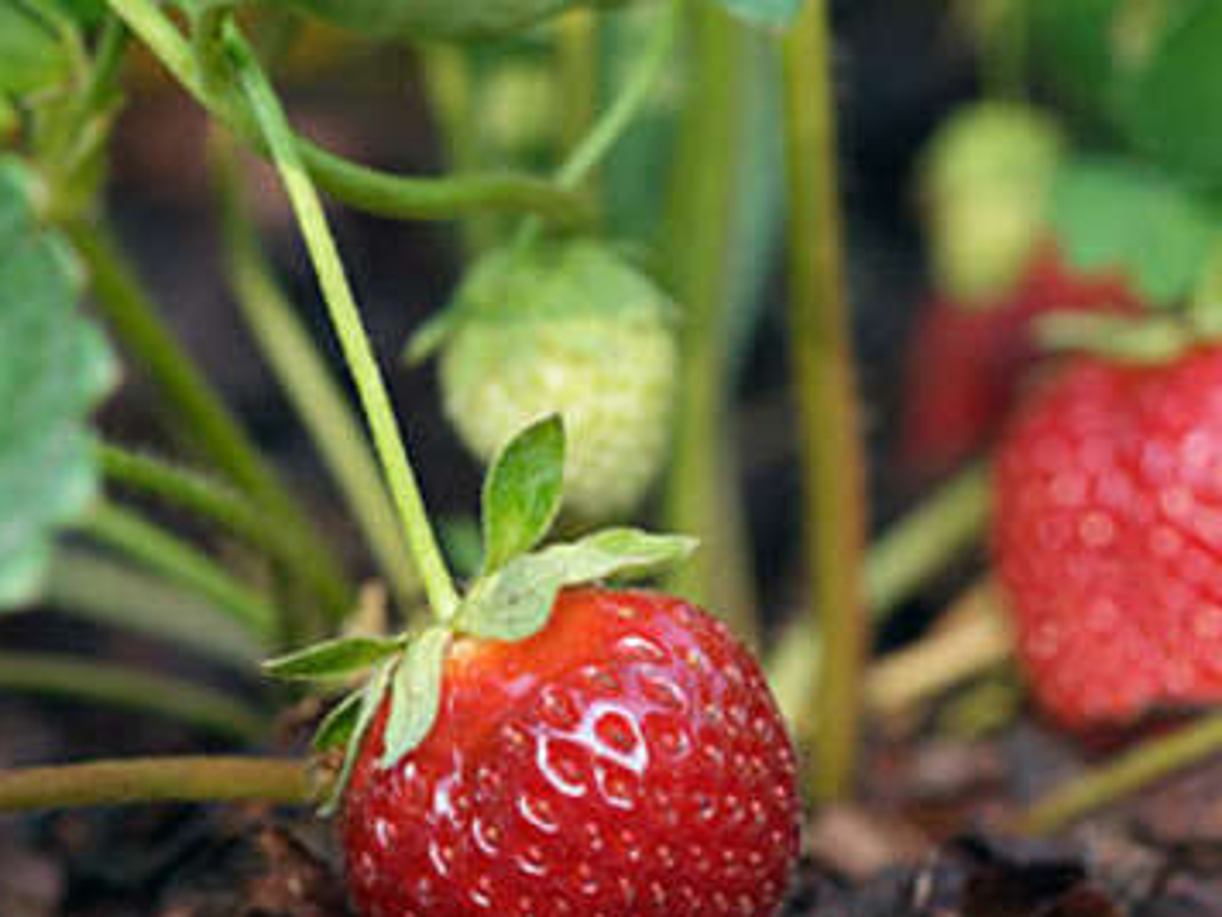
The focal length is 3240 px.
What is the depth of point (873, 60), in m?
0.43
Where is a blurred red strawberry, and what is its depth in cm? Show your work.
Position in the image: (986, 358)
Edges: (901, 444), (1113, 273)
Apparent span = sqrt((1113 - 901)^2 + (444 - 273)^2) = 272 px
Physical span ≈ 2.9 cm
Depth = focal length * physical span / apparent span = 3240 * 2.9 / 272 = 34.5 cm
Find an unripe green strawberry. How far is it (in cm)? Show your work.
Position in the image: (564, 365)
Edges: (492, 255), (647, 489)
Apparent span = sqrt((647 - 492)^2 + (489 - 255)^2) = 281 px
Physical span ≈ 2.2 cm
Depth = focal length * physical span / apparent span = 3240 * 2.2 / 281 = 25.4 cm
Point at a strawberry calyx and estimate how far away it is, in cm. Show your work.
Position in the image: (478, 606)
Edges: (314, 746), (629, 527)
Apparent span = sqrt((629 - 314)^2 + (746 - 527)^2) = 384 px
Physical span ≈ 2.5 cm
Depth = focal length * physical span / apparent span = 3240 * 2.5 / 384 = 21.1 cm
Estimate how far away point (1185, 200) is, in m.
0.31
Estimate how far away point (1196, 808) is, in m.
0.27
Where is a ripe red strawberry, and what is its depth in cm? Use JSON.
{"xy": [581, 815], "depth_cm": 21.3}
